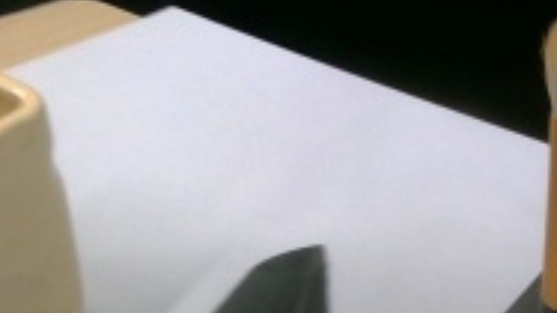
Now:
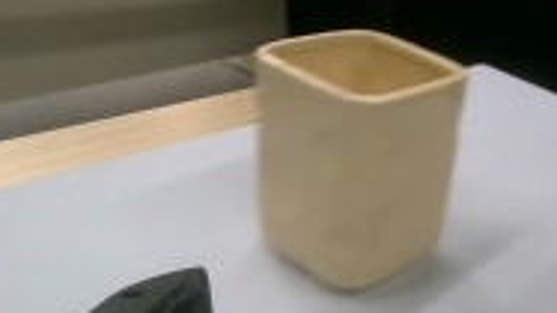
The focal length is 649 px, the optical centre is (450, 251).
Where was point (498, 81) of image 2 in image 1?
[193, 30]
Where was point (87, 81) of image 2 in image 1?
out of view
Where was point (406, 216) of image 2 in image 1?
out of view
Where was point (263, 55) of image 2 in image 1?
out of view
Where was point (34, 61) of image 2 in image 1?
out of view
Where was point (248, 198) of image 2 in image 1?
out of view
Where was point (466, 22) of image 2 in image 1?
out of view
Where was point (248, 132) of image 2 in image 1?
out of view
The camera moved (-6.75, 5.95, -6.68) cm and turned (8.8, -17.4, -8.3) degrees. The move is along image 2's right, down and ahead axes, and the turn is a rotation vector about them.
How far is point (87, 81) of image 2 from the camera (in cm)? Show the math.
Match in image 1: out of view, so can't triangulate
Depth ≈ 144.0 cm
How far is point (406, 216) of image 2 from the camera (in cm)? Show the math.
Match in image 1: out of view, so can't triangulate
Depth ≈ 32.8 cm
